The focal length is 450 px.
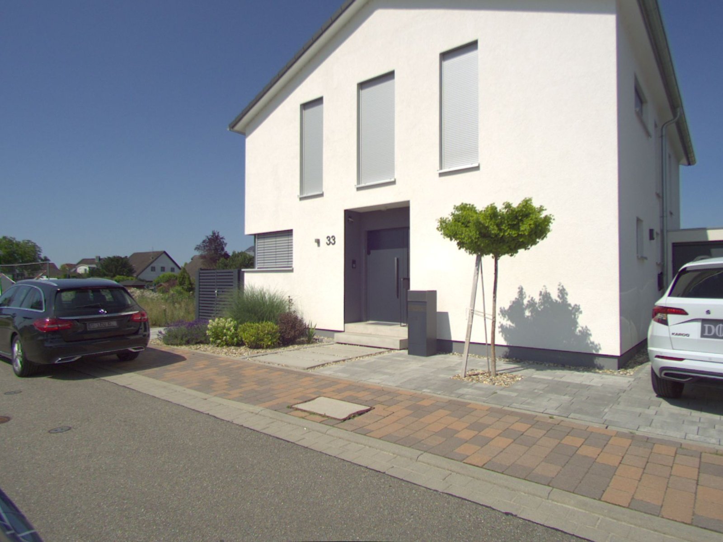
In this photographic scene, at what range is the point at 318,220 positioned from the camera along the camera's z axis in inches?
417

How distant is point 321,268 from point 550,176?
5.28 m

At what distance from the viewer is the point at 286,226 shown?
1128cm

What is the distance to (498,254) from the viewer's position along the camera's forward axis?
668 centimetres

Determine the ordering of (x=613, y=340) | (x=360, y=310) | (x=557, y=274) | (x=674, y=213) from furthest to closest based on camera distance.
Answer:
(x=674, y=213) → (x=360, y=310) → (x=557, y=274) → (x=613, y=340)

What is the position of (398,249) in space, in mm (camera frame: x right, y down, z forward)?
(801, -447, 9985)

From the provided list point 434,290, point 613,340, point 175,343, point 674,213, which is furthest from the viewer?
point 674,213

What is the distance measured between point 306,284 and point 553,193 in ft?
19.0

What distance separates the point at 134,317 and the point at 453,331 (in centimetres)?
552

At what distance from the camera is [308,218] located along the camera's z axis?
10.8 metres

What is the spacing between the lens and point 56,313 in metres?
6.36

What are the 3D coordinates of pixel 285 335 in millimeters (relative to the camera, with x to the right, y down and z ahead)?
(-1616, 1335, 9493)

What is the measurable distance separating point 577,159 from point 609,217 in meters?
1.02

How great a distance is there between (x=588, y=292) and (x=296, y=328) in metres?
5.60

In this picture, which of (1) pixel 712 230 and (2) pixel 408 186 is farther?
(1) pixel 712 230

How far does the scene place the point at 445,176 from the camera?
8.56m

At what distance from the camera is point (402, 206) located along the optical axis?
979 centimetres

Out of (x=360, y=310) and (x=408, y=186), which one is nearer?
(x=408, y=186)

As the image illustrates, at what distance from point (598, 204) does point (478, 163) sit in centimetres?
215

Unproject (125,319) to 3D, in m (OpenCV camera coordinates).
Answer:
(-3.77, 0.75, 7.08)

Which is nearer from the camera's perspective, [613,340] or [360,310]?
[613,340]

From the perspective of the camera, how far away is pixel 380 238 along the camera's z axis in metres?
10.3

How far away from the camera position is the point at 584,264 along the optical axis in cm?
708
